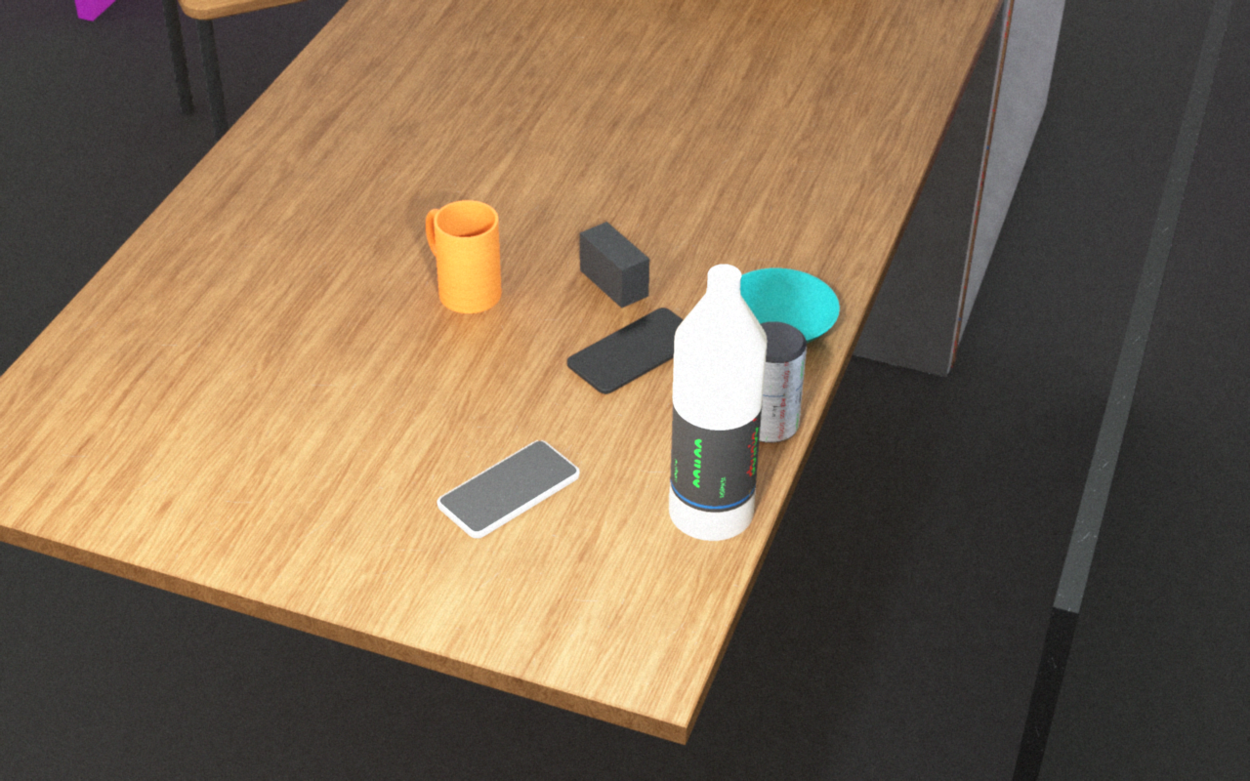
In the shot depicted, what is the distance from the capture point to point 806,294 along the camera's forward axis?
223.4cm

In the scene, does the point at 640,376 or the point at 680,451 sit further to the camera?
the point at 640,376

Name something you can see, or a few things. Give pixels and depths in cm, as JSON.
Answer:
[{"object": "bowl", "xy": [790, 300], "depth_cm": 223.8}, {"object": "can", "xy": [782, 381], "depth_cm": 200.4}]

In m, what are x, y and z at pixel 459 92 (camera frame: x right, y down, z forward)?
(-0.222, -0.400, 2.572)

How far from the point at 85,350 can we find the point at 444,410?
424 millimetres

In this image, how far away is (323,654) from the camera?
283.8cm

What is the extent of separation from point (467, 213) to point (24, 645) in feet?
3.652

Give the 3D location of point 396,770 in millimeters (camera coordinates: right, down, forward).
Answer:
(-319, 532, 2682)

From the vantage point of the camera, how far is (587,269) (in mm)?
2269

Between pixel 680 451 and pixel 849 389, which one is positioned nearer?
pixel 680 451

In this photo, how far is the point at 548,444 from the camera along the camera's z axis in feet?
6.728

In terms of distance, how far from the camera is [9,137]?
3.828 meters

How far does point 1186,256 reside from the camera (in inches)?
140.71

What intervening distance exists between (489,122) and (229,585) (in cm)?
84.8

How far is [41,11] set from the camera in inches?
164.86

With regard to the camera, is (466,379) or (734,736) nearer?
(466,379)

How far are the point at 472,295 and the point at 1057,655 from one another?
91.1 cm

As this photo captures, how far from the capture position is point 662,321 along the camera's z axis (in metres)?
2.205
